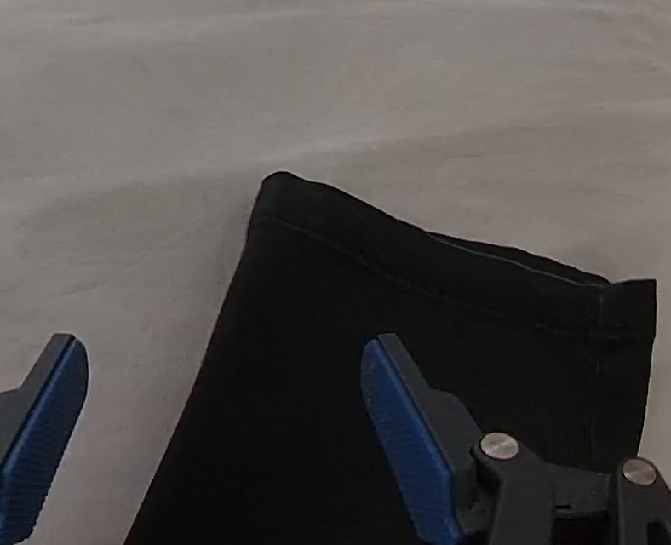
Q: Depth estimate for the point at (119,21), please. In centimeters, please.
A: Around 18.2 centimetres.
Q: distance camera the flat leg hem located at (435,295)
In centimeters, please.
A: Around 17.1 centimetres.
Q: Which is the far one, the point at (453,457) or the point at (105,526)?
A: The point at (105,526) is farther.
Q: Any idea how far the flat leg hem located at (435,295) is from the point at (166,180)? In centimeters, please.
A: Approximately 9.7 centimetres.
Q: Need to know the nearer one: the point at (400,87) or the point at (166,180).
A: The point at (166,180).
